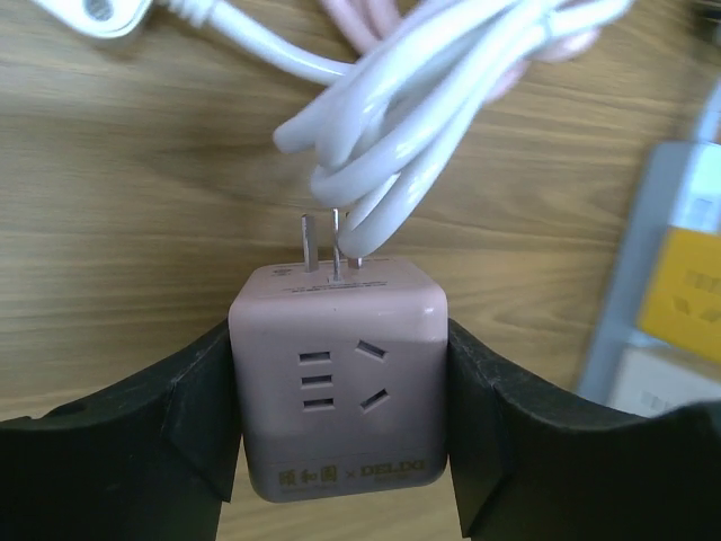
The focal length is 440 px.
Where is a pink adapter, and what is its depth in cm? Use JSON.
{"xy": [339, 343], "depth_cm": 10.9}
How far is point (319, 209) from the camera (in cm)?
16.9
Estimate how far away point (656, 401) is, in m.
0.231
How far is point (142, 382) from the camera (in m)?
0.090
